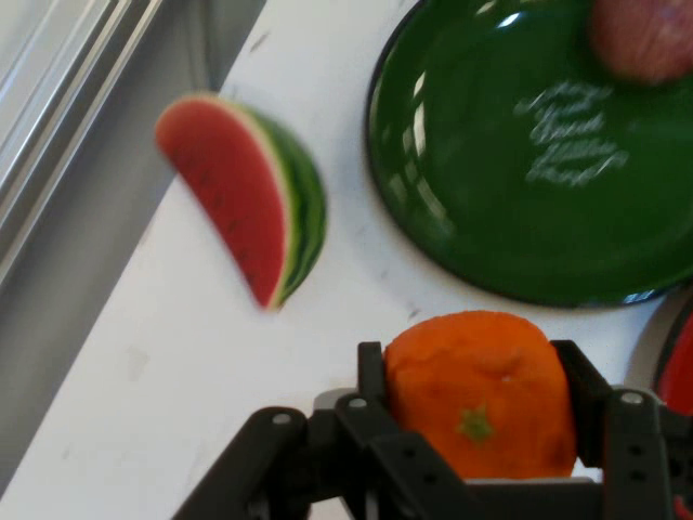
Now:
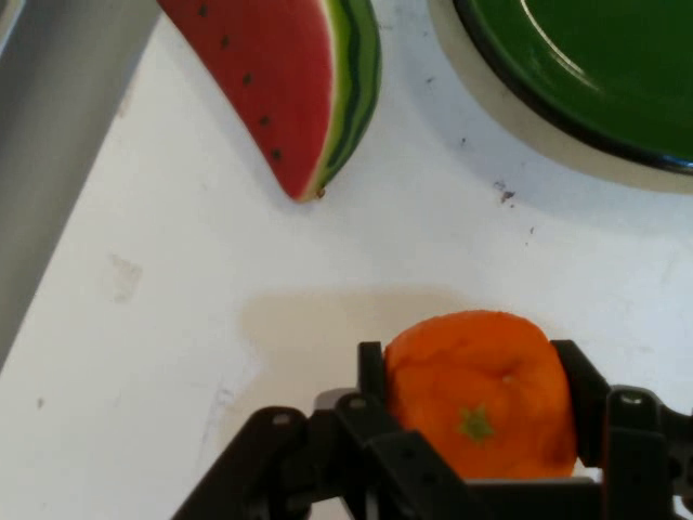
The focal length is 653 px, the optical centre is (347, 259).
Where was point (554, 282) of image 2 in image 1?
hidden
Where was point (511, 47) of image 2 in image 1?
[410, 214]
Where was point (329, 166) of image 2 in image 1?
[287, 287]
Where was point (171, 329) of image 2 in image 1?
[165, 406]
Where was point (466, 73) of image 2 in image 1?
[386, 227]
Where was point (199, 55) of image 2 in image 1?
[202, 207]
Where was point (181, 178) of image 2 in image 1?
[181, 293]
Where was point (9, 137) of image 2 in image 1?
[58, 258]
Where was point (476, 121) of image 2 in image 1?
[392, 261]
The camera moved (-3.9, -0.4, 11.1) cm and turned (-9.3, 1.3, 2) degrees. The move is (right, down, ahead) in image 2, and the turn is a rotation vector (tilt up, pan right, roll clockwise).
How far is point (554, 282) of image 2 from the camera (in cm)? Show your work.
Same point in image 1: hidden, so can't triangulate
Depth by eye ≈ 27.4 cm
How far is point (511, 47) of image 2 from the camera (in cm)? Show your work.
Same point in image 1: (410, 214)
Lens distortion: small
Corrected for the turn = (410, 214) rotated by (9.3, -1.3, -2) degrees = (393, 104)
Disparity in x = 393 - 511 = -118 px
Pixels from centre = 393 - 347 = 46 px
Depth = (focal length · move right - pixels from centre · move ahead) / disparity = (653 · (-3.9) - 46 · 11.1) / (-118) = (-2546.7 - 510.6) / (-118) = -3057.3 / (-118) = 25.9 cm
